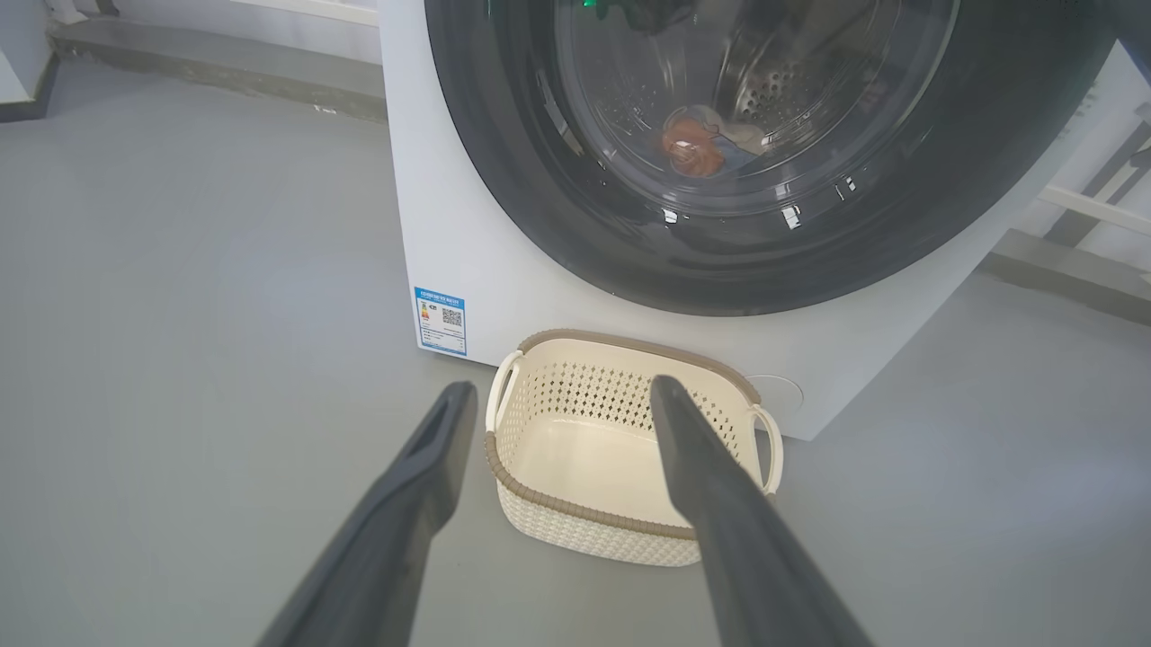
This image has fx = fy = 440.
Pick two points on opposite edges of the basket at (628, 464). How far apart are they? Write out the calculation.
Real size ≈ 22.6 cm
Edge pixels: (610, 558), (653, 344)
Apparent size = sqrt((653 - 610)^2 + (558 - 344)^2) = 218 px
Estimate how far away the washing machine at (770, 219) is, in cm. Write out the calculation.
Real size ≈ 56.3 cm
Edge pixels: (401, 219), (1012, 219)
Apparent size = 1012 - 401 = 611 px
Depth = focal length * real size / apparent size = 440 * 56.3 / 611 = 40.5 cm
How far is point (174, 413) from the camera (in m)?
0.480
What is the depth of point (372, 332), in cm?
61.9
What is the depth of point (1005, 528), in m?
0.551
